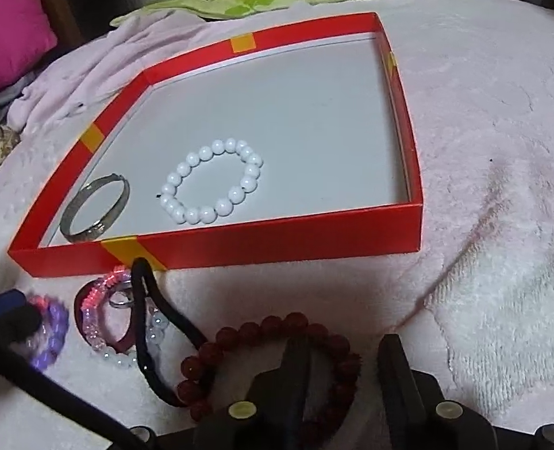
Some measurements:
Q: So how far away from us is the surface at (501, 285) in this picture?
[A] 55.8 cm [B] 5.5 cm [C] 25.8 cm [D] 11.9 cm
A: D
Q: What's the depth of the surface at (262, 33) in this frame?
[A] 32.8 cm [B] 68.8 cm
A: A
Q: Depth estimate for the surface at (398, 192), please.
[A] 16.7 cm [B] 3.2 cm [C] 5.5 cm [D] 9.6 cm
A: A
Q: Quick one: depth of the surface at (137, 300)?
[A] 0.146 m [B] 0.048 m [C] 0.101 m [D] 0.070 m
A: A
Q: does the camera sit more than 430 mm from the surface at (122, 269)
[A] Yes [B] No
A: B
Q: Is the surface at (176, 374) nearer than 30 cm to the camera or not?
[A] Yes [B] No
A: A
